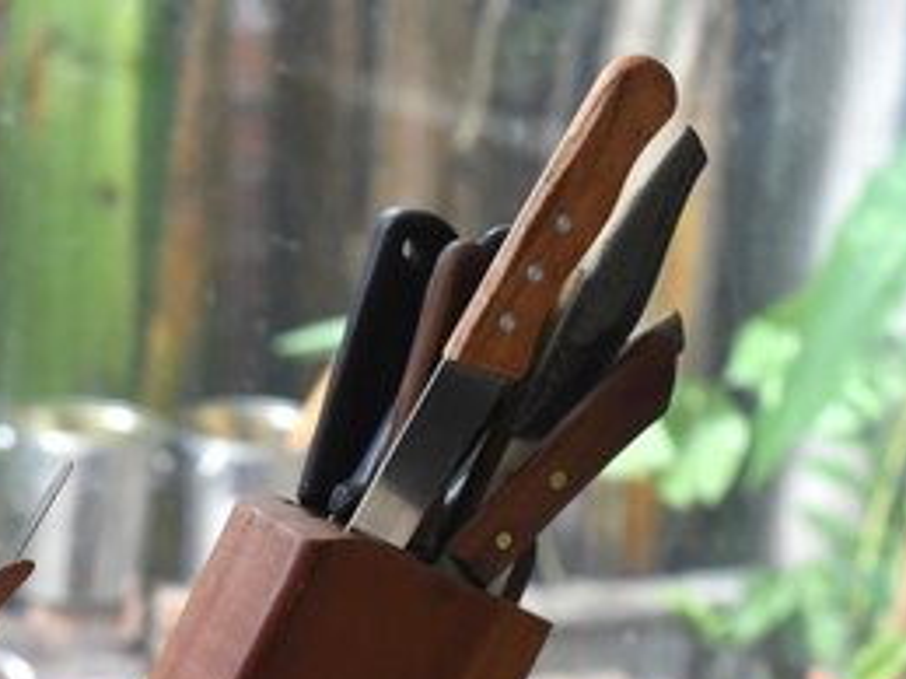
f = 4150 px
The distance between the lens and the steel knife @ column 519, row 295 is 4.8 ft.
